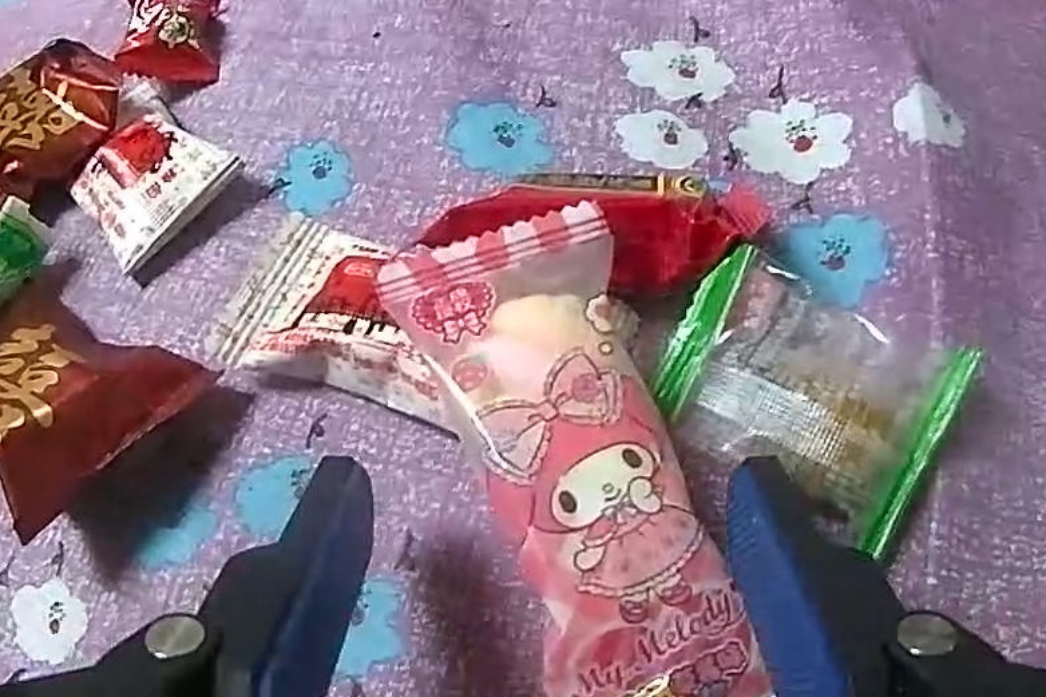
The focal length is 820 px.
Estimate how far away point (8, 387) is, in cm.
13.7
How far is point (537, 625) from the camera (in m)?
0.126
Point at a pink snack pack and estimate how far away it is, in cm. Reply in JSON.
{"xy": [656, 677], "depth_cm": 10.6}
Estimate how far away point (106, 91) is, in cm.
19.8
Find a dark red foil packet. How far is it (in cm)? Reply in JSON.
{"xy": [46, 399], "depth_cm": 13.4}
